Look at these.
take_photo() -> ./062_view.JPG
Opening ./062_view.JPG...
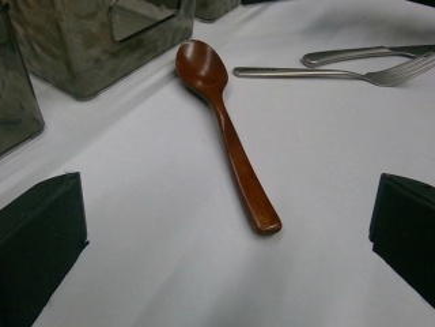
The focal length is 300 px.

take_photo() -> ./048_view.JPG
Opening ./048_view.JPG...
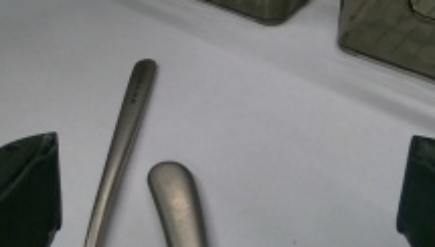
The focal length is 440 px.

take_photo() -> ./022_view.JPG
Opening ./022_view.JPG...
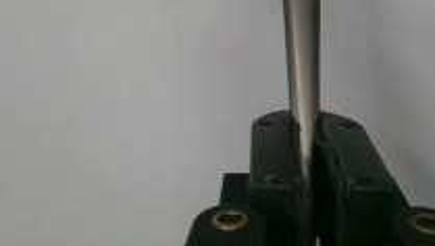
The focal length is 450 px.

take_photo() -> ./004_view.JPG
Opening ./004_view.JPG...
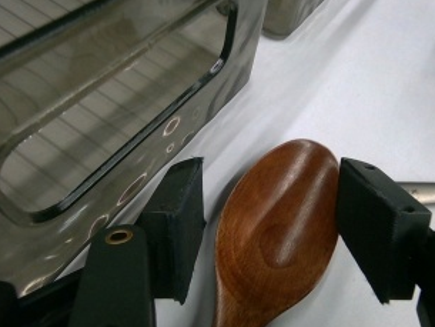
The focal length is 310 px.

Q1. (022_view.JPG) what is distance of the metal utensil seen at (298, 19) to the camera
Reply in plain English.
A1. The metal utensil seen at (298, 19) lies at roughly 8.7 centimeters from the camera.

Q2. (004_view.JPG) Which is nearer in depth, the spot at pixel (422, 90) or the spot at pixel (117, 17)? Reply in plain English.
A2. Out of the spot at pixel (422, 90) and the spot at pixel (117, 17), closest to the camera is the spot at pixel (117, 17).

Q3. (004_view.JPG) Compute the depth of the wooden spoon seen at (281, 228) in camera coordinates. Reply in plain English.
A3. The depth of the wooden spoon seen at (281, 228) is 8.8 centimeters.

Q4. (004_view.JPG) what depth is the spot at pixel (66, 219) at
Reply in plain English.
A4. In camera coordinates, the spot at pixel (66, 219) has a depth of 9.0 centimeters.

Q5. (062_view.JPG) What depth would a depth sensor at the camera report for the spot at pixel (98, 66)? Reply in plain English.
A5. From the lens, the spot at pixel (98, 66) is about 20.7 centimeters away.

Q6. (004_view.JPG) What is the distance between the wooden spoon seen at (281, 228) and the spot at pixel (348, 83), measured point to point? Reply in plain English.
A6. Going straight from the wooden spoon seen at (281, 228) to the spot at pixel (348, 83) covers 11.5 centimeters.

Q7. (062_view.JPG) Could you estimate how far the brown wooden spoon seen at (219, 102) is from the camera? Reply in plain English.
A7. Looking through the camera, the brown wooden spoon seen at (219, 102) is about 21.6 centimeters away.

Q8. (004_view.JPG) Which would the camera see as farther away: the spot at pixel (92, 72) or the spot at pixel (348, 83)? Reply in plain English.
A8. Of the spot at pixel (92, 72) and the spot at pixel (348, 83), the camera is farther from the spot at pixel (348, 83).

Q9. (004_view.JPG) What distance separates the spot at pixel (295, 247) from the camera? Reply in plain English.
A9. The range from the camera to the spot at pixel (295, 247) is 8.6 centimeters.

